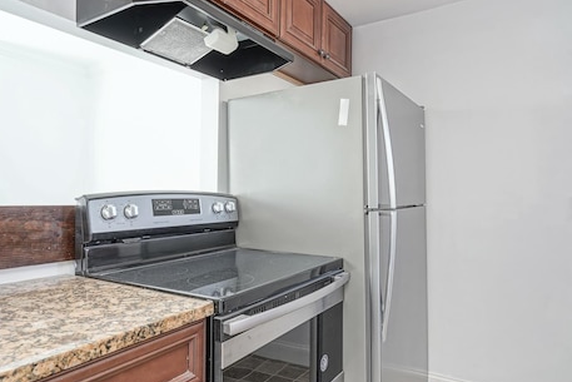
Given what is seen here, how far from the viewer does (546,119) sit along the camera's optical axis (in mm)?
2023

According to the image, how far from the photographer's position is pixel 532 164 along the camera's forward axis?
2.06 metres

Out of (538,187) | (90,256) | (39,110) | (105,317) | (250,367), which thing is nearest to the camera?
(105,317)

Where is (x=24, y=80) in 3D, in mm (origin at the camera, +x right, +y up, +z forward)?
(-990, 418, 1488)

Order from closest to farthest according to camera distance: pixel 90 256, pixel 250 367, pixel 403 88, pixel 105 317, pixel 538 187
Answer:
pixel 105 317 < pixel 250 367 < pixel 90 256 < pixel 538 187 < pixel 403 88

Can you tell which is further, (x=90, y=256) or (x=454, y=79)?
(x=454, y=79)

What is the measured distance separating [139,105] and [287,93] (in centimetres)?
80

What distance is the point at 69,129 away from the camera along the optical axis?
166cm

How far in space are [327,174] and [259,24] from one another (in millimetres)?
714

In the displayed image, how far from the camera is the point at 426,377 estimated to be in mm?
2262

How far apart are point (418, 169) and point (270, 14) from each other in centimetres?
114

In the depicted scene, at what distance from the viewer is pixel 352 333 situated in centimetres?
163

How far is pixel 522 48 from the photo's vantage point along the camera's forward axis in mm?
2089

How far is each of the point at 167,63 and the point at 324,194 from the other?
3.09 ft

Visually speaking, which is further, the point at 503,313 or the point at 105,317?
the point at 503,313

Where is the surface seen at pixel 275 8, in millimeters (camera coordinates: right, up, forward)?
(-44, 839, 1774)

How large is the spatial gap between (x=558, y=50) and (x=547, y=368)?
5.44ft

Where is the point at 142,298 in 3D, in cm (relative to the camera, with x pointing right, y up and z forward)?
(-38, -28, 104)

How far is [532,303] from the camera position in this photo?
2.05 meters

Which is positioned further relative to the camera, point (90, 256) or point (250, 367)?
point (90, 256)

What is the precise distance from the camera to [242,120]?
1950mm

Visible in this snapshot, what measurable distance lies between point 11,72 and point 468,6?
231 cm

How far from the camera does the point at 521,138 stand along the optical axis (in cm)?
208
